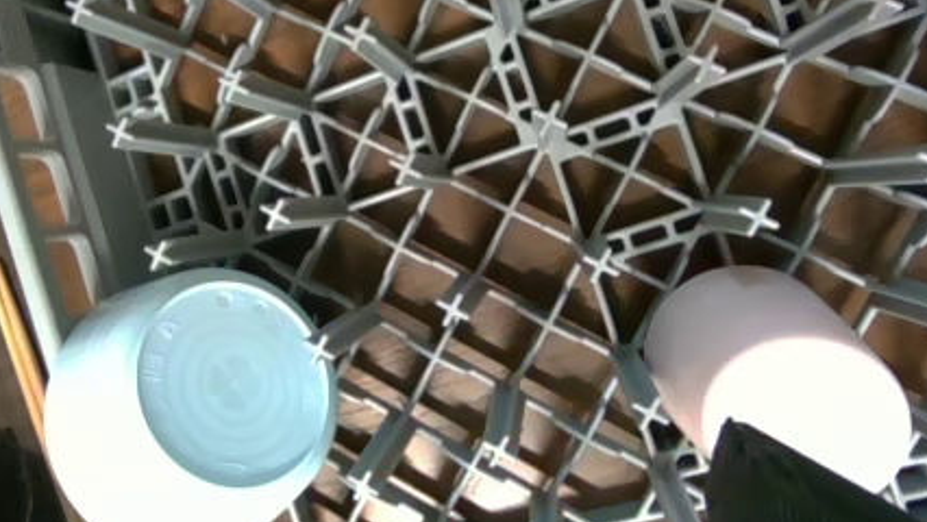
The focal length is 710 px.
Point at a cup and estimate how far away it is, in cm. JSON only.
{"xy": [760, 362], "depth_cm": 21.4}
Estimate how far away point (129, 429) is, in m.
0.25
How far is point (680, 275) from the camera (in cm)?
30.0
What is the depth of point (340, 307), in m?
0.35
